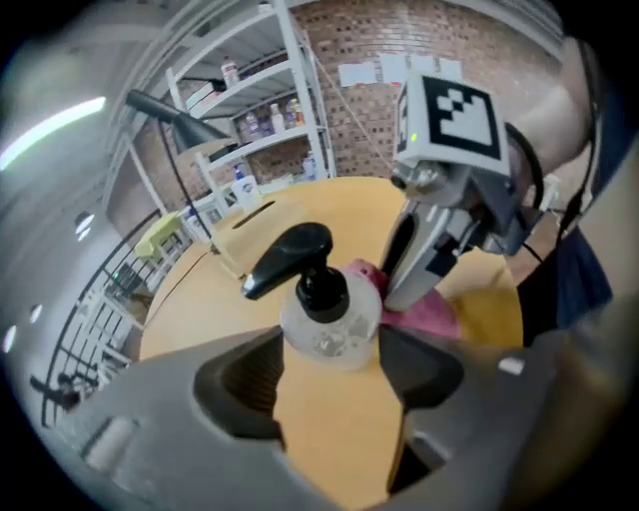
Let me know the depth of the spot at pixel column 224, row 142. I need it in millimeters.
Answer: 267
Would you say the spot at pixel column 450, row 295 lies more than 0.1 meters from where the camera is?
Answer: yes
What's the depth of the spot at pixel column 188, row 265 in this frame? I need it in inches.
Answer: 16.3
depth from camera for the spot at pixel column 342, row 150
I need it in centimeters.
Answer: 122.2
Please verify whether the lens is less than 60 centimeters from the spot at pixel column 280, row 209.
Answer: yes
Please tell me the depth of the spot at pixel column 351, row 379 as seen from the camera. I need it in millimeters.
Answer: 142
